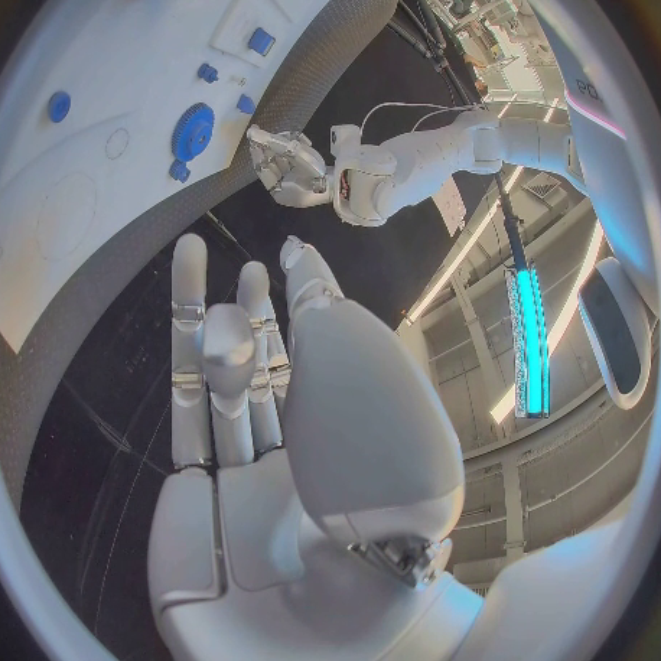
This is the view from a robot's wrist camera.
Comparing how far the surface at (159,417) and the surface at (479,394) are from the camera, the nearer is the surface at (159,417).
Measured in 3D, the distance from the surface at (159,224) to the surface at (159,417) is 60.7 centimeters.
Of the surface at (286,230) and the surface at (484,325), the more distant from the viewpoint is the surface at (484,325).
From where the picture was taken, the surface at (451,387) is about 254.0 centimeters away.
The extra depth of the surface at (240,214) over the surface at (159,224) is 72.7 centimeters.
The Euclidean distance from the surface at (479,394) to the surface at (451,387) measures 44.8 centimeters.
